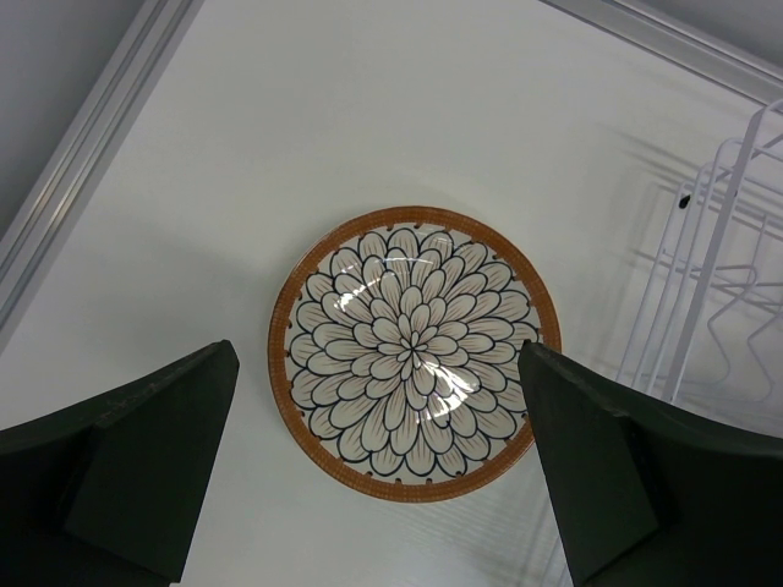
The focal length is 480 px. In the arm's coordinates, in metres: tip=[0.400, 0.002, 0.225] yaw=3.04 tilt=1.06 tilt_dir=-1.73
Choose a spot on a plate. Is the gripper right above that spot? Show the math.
Plate: at (404, 318)
Going straight down, the gripper lands at: (358, 370)
Offset right in the image ~ 0.033 m
Offset up in the image ~ 0.038 m
Image right, in the arm's axes = (cos(yaw), sin(yaw)) = (cos(3.04), sin(3.04)) = (-0.995, 0.101)
Image up, in the arm's axes = (-sin(yaw), cos(yaw)) = (-0.101, -0.995)
Move = offset right * image right + offset up * image up = 0.033 * (-0.995, 0.101) + 0.038 * (-0.101, -0.995) = (-0.037, -0.034) m
New position = tip + move = (0.400, 0.002) + (-0.037, -0.034) = (0.363, -0.032) m
Distance to move = sqrt((-0.037)**2 + (-0.034)**2) = 0.050 m
Lined up (within 0.02 m)? 0.050 >= 0.02, so no
